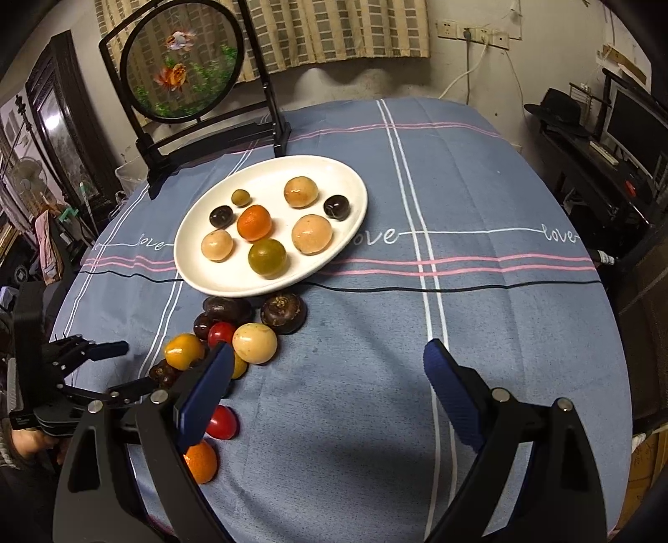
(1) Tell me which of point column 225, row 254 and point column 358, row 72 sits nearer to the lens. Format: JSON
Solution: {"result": "point column 225, row 254"}
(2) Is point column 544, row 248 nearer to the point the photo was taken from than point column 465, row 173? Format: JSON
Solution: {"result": true}
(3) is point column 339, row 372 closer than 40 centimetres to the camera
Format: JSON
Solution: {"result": true}
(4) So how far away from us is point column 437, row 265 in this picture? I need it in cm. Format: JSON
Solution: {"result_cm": 24.0}
